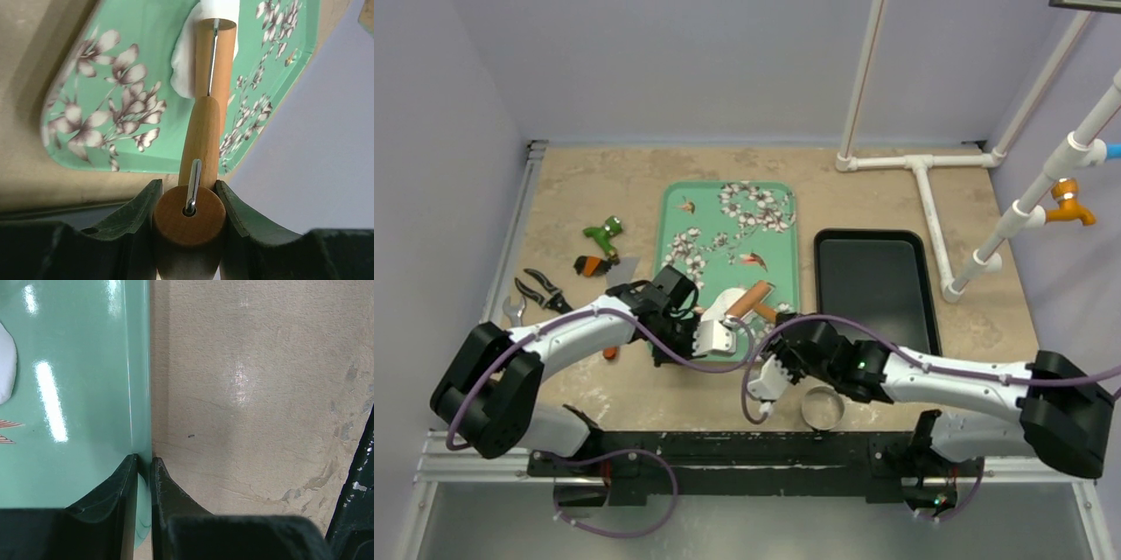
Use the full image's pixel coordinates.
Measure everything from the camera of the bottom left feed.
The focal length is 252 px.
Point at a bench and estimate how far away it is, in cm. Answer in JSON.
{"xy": [258, 397], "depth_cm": 14.1}
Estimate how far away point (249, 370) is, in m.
0.135
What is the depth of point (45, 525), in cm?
3.3
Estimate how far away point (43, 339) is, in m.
0.122
